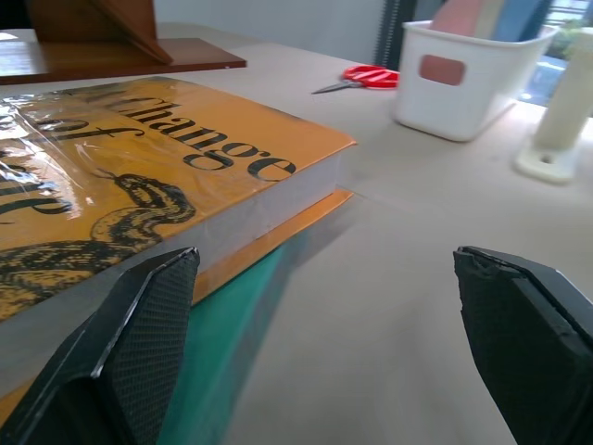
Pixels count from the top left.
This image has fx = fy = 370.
Query: How far away does pixel (192, 117) sit from the point where this was shot? (Unit: metres) A rough figure will do.
Result: 0.19 m
Query: Pixel (288, 255): more than 0.093 m from the lens or not?
Result: Yes
Query: What's the camera depth reading for pixel (94, 97)? (Unit: metres) A rough figure will do.
Result: 0.21 m
Query: What is the distance between the camera and pixel (56, 108)? (Unit: metres) A rough figure will do.
Result: 0.19 m
Query: How much more remote from the camera is pixel (363, 208) than pixel (293, 220)? (Unit: metres) A rough figure will do.
Result: 0.04 m
